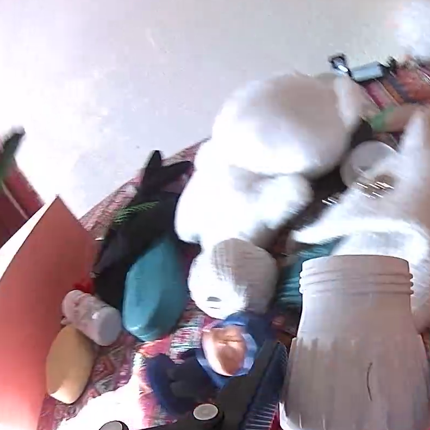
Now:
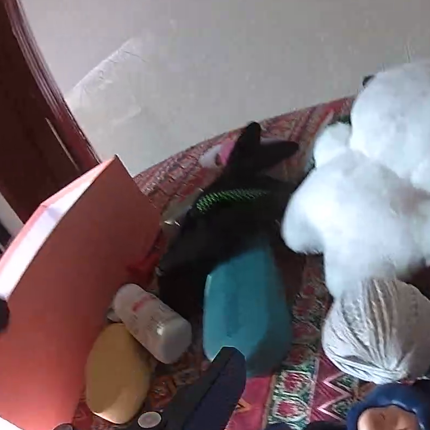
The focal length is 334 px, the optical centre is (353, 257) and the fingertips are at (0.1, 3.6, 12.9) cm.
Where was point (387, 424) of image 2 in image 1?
[221, 335]
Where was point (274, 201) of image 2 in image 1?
[171, 207]
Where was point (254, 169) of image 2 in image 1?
[157, 186]
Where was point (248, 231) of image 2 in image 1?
[156, 234]
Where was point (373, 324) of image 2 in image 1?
[215, 267]
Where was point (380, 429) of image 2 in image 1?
[216, 340]
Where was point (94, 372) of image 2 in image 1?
[50, 367]
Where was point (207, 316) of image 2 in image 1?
[126, 300]
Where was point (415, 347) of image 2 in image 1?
[248, 282]
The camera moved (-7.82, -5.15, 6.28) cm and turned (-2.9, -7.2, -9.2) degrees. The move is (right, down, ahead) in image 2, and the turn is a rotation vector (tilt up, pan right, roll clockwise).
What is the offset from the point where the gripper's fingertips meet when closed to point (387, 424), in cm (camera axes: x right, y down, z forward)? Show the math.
In image 1: (221, 335)
Lens distortion: too large to triangulate
Depth by eye ≈ 14.5 cm
Right of the camera ≈ 1.6 cm
Down from the camera ≈ 8.0 cm
Offset = (right, down, depth) - fingertips = (1.6, 8.0, 14.5) - (0.1, 3.6, 12.9) = (1.5, 4.4, 1.6) cm
Between the fingers? no
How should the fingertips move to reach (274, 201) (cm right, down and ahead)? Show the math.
In image 1: (171, 207)
Lens distortion: too large to triangulate
Depth by eye ≈ 27.7 cm
Right of the camera ≈ -6.7 cm
Down from the camera ≈ -4.8 cm
Offset = (right, down, depth) - fingertips = (-6.7, -4.8, 27.7) - (0.1, 3.6, 12.9) = (-6.8, -8.4, 14.8) cm
Between the fingers? no
